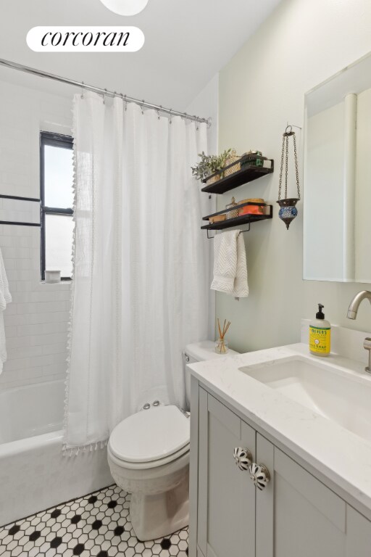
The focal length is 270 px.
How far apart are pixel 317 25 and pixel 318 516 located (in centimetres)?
160

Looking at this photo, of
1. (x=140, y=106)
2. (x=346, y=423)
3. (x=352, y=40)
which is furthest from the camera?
(x=140, y=106)

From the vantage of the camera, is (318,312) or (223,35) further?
(223,35)

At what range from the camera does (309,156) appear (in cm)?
111

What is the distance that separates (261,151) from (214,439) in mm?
1316

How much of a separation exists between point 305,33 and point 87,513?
8.18ft

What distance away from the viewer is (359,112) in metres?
0.93

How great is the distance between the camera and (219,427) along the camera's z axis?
793mm

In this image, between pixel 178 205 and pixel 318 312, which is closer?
pixel 318 312

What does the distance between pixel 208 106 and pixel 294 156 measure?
3.16 ft

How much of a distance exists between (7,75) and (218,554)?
104 inches

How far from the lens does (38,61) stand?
1.62m

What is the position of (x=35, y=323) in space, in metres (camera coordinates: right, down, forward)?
(-1.10, 0.33, 1.96)

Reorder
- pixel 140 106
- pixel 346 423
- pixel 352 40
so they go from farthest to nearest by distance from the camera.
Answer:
pixel 140 106 > pixel 352 40 > pixel 346 423

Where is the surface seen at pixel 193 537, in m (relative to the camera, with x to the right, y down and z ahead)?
(0.03, 0.89, 0.92)

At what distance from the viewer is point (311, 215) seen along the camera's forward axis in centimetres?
111

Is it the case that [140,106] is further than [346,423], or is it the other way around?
[140,106]

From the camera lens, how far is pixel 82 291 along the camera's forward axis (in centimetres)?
148

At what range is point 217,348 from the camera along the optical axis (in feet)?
5.10

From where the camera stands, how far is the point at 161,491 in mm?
1184

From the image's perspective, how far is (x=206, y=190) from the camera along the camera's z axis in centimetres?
164

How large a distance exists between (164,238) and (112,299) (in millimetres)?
497

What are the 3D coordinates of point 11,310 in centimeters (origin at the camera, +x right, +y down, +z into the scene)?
(-123, 23, 190)
